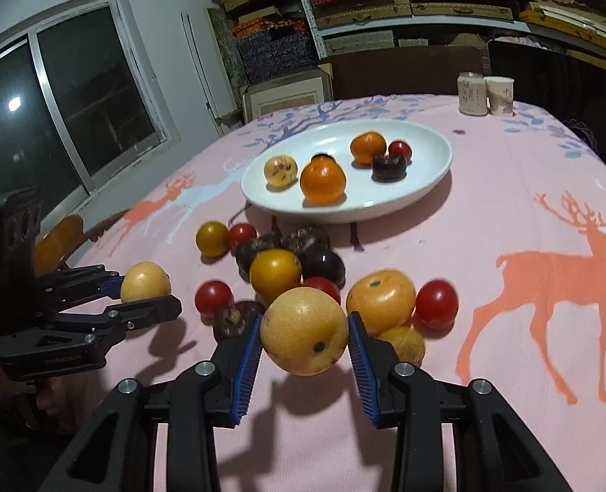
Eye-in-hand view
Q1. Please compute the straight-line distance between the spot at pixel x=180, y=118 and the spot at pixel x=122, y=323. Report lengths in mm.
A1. Roughly 1591 mm

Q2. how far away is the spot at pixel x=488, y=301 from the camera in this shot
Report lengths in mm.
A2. Roughly 147 mm

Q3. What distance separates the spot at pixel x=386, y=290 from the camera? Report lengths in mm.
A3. Roughly 148 mm

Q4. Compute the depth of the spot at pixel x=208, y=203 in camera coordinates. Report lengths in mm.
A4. Roughly 375 mm

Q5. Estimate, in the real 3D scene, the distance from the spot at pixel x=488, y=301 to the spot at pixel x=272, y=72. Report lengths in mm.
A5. Roughly 1866 mm

